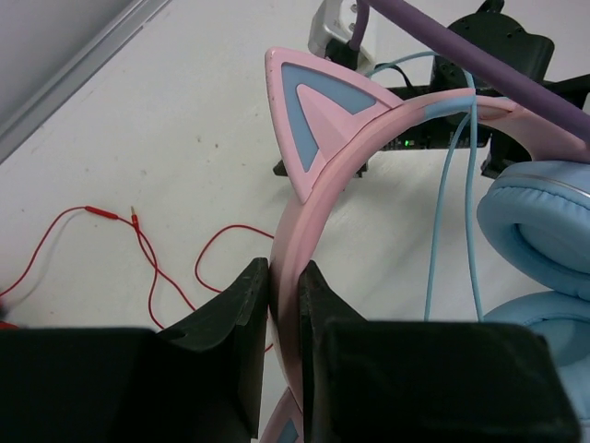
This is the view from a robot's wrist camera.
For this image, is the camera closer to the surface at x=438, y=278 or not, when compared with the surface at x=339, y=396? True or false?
False
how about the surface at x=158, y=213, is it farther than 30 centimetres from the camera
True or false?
True
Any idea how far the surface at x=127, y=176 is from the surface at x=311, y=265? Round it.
Around 45 centimetres
